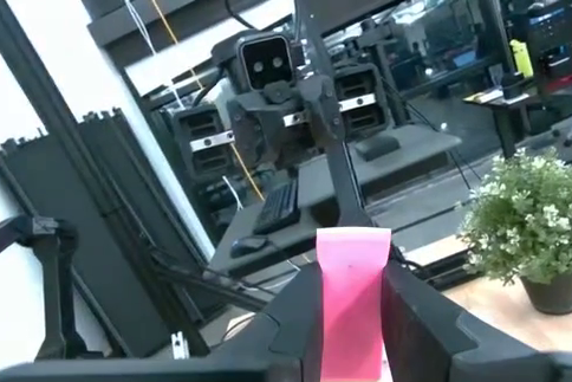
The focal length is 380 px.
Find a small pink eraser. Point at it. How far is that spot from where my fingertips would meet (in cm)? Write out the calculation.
Where the fingertips would meet: pixel (355, 277), depth: about 10.9 cm
Small pink eraser: pixel (351, 247), depth: about 9.9 cm
Forward = object depth - fingertip depth = 9.9 - 10.9 = -1.0 cm
Right of the fingertips: about -0.2 cm
Down from the fingertips: about -0.9 cm
Total distance = sqrt(forward^2 + right^2 + down^2) = sqrt((-1.0)^2 + (-0.2)^2 + (-0.9)^2) = 1.4 cm
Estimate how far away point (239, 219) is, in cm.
140.2
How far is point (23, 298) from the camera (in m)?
2.729
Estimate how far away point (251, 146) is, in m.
0.316
